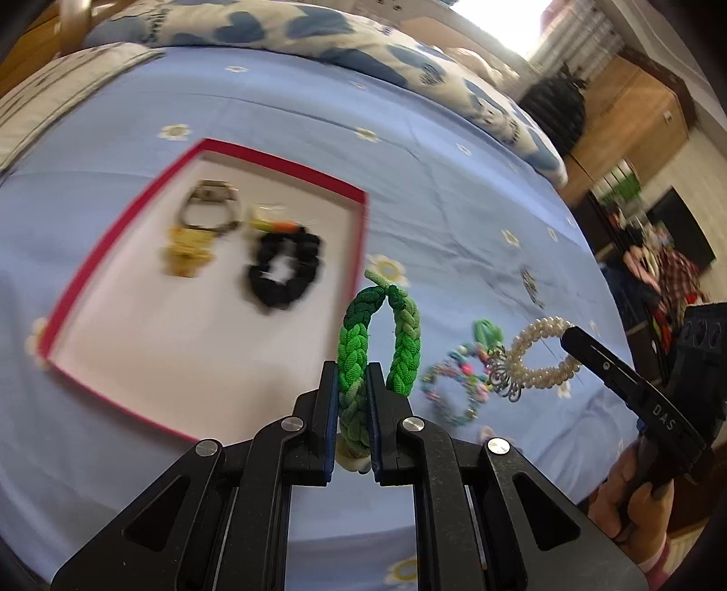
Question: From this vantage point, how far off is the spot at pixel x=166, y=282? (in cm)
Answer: I'd say 18.8 centimetres.

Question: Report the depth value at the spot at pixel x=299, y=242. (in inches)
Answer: 9.6 inches from the camera.

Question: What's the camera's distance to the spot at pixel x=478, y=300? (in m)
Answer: It's about 0.334 metres away.

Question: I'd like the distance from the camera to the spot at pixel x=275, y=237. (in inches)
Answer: 9.0 inches from the camera.

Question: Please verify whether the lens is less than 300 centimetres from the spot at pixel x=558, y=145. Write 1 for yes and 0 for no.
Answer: 1

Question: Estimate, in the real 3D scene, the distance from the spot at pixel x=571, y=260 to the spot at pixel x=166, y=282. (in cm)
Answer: Close to 88.2 centimetres.

